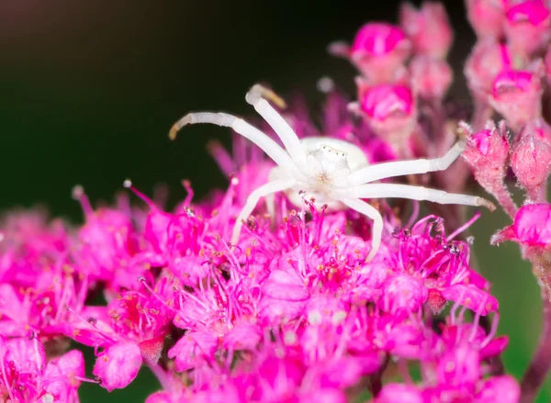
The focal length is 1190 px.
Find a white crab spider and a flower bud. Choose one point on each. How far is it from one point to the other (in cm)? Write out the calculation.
White crab spider: pixel (329, 167), depth: about 6.2 cm
Flower bud: pixel (376, 50), depth: about 7.2 cm
Offset in the image plane: about 0.8 cm
Depth offset = 7.2 - 6.2 = 1.0 cm
Distance = sqrt(offset in the image plane^2 + depth offset^2) = sqrt(0.8^2 + 1.0^2) = 1.3 cm
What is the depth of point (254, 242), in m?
0.061
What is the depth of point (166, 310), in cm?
6.1
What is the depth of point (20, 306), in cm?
6.5
